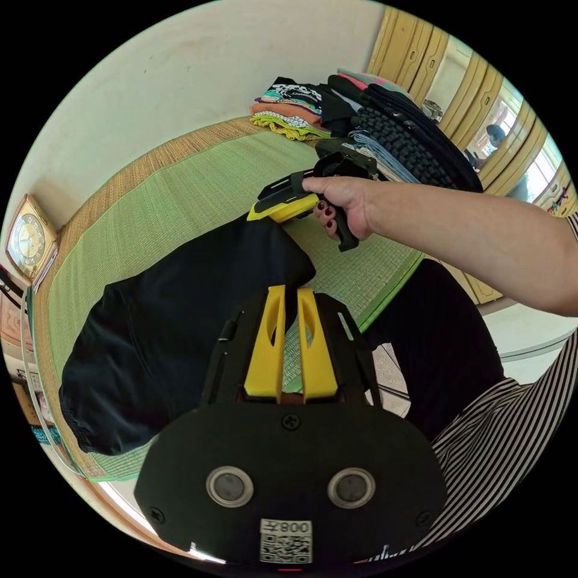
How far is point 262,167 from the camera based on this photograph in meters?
0.396

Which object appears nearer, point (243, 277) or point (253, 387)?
point (253, 387)

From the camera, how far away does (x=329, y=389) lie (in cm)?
6.2

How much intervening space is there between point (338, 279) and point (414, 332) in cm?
19.7

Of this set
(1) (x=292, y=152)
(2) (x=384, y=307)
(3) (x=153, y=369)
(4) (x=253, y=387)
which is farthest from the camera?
(1) (x=292, y=152)

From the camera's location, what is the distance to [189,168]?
37.2cm

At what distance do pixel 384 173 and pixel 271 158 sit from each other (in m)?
0.349

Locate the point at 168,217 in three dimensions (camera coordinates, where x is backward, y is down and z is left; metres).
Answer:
(-0.313, -0.185, 0.295)

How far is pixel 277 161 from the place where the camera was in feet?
1.351

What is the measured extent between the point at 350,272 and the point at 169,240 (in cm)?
38.1

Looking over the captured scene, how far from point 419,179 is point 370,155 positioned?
174 millimetres

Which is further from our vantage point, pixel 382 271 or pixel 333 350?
pixel 382 271

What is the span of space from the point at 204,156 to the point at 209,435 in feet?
2.177

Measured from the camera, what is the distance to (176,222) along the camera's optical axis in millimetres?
310

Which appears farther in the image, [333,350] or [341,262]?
[341,262]

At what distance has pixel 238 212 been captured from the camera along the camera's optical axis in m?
0.335

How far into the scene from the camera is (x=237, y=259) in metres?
0.262

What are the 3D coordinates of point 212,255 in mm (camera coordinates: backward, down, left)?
(-263, -67, 135)

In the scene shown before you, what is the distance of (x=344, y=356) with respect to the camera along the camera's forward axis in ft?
0.246

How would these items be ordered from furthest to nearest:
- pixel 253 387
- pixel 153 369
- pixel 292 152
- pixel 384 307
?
pixel 292 152, pixel 384 307, pixel 153 369, pixel 253 387

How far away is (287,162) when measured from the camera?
415mm

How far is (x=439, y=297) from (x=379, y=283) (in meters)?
0.134

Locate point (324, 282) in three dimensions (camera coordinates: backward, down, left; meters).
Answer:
(-0.296, -0.023, -0.058)
